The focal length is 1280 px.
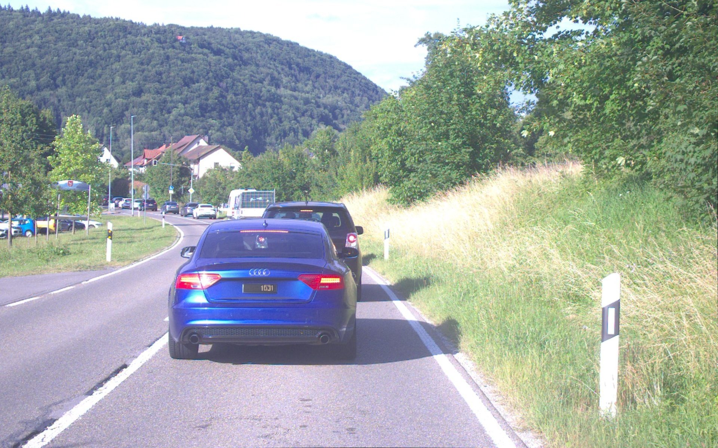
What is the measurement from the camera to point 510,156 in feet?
190

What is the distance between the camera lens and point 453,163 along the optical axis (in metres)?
56.7

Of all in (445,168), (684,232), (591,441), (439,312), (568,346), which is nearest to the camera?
(591,441)

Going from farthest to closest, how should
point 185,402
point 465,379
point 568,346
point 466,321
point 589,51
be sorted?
point 589,51 > point 466,321 > point 568,346 > point 465,379 > point 185,402

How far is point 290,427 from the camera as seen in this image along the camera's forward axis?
8.88 m

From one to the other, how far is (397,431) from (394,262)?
23.6m

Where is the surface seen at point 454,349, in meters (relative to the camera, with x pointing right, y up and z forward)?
(1.07, -1.41, 13.93)

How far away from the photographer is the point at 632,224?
23511 mm

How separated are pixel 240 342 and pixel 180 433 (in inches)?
115

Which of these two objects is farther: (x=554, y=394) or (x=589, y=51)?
(x=589, y=51)

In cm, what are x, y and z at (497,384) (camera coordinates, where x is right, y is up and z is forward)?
(123, -143, 1116)

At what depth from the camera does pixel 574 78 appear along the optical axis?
23.9 metres

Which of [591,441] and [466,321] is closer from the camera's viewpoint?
[591,441]

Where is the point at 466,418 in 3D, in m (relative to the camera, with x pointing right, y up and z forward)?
(0.79, -1.43, 9.26)

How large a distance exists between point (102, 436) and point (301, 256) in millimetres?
3571

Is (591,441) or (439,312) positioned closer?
(591,441)

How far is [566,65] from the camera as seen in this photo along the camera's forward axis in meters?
22.2

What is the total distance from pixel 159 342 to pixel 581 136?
40.0 ft

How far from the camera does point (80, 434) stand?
8.50 metres

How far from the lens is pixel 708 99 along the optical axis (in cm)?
1950

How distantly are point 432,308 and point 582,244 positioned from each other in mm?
4257

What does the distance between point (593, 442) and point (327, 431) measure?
1899mm

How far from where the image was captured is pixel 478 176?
185 ft
